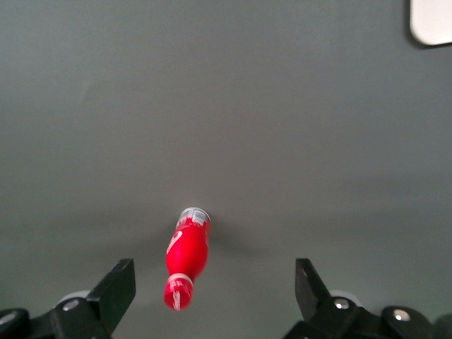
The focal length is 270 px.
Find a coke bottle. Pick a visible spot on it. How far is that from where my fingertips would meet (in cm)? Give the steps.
Where the fingertips would meet: pixel (212, 263), depth ≈ 15.5 cm
Coke bottle: pixel (186, 257), depth ≈ 32.1 cm
Ahead = object depth - fingertip depth = 32.1 - 15.5 = 16.6 cm
Right of the fingertips ≈ -4.0 cm
Down from the fingertips ≈ 5.0 cm
Distance = sqrt(ahead^2 + right^2 + down^2) = sqrt(16.6^2 + (-4.0)^2 + 5.0^2) = 17.8 cm
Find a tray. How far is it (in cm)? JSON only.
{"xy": [432, 22], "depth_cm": 39.0}
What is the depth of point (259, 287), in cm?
49.7
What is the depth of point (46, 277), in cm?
47.6
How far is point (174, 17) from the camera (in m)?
0.377
